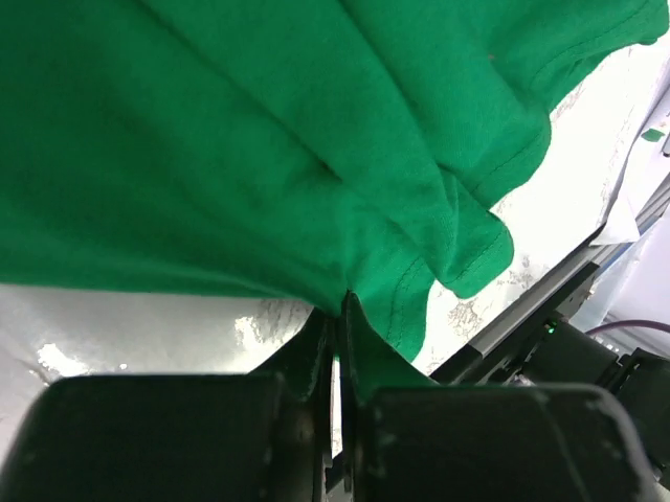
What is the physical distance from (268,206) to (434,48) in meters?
0.061

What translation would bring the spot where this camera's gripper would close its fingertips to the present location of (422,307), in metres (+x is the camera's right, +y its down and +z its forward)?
(0.036, 0.005, 0.023)

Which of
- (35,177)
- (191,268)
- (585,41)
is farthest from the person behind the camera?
(585,41)

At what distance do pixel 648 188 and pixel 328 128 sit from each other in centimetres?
42.6

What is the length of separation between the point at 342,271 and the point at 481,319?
0.175m

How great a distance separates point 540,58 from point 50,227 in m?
0.153

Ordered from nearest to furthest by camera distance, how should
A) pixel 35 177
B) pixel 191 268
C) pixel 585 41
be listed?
pixel 35 177
pixel 191 268
pixel 585 41

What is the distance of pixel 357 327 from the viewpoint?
108 mm

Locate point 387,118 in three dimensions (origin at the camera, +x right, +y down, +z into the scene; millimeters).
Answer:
(13, -36, 110)

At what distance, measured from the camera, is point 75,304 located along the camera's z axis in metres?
0.090

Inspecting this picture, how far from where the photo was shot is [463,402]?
0.033 metres

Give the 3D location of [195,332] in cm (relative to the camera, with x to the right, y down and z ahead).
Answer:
(-4.1, 2.3, 11.6)

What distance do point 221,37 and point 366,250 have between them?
0.078 m

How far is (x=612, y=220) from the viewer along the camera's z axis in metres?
0.369

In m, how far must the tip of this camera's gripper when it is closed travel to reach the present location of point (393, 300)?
0.026

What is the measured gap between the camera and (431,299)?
0.682 feet

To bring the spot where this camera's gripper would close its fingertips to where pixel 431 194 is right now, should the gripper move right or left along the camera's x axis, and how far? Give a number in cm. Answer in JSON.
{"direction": "right", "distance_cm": 2.9}

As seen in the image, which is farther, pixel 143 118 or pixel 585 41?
pixel 585 41

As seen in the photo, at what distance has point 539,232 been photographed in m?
0.263

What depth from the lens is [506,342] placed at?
329mm

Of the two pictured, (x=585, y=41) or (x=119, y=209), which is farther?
(x=585, y=41)

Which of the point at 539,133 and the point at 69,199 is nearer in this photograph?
the point at 69,199

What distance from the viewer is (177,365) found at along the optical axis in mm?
118

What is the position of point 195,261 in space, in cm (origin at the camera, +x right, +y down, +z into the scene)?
(-3.8, 0.2, 10.6)

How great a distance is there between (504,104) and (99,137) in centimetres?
11.0

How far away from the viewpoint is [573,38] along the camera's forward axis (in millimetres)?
137

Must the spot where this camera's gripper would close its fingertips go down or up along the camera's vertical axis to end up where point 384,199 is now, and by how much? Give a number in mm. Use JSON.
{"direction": "up", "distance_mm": 35}
